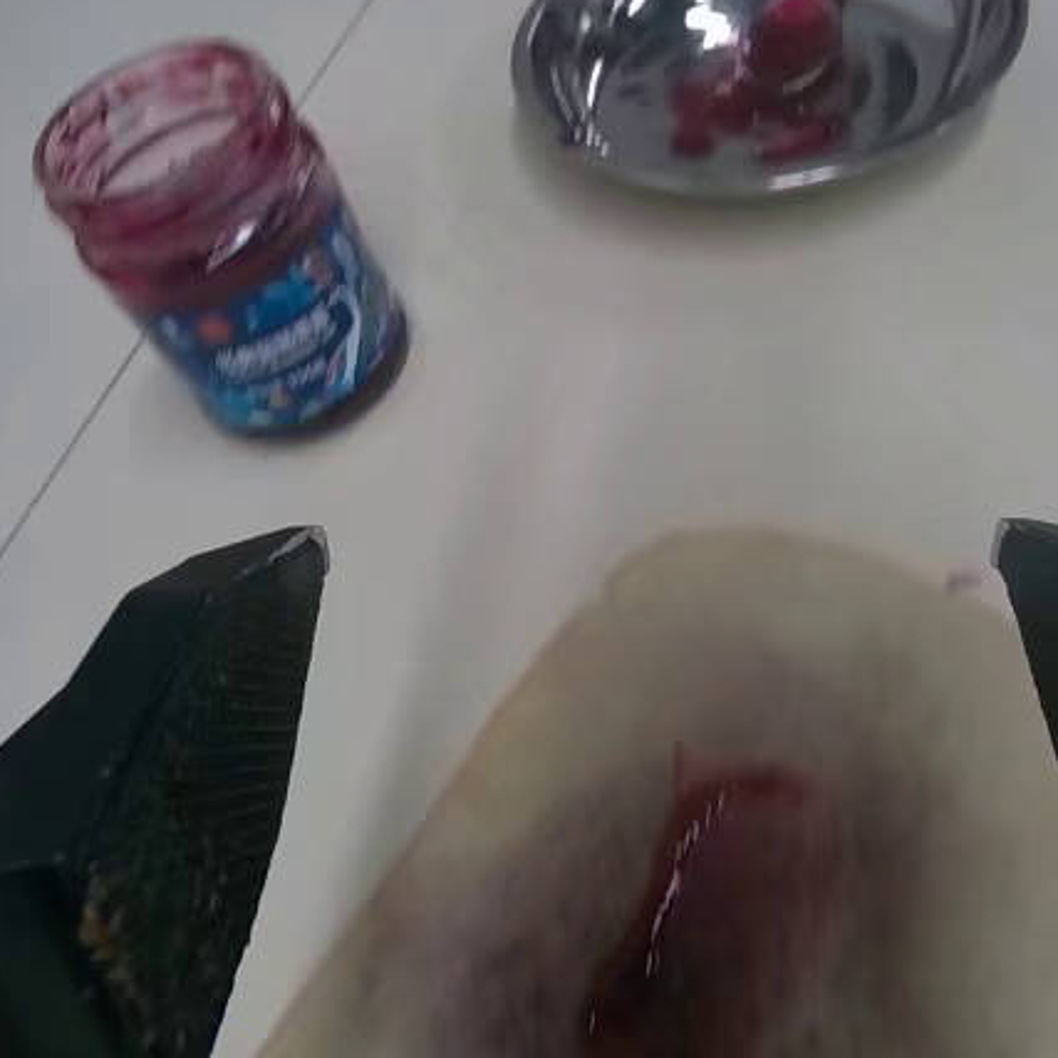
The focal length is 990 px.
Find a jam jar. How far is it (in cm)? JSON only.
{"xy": [196, 192], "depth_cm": 19.4}
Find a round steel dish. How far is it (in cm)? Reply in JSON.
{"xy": [652, 6], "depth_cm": 30.5}
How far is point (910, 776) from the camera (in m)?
0.162
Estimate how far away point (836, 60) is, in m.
0.284
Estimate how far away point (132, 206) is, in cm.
19.2
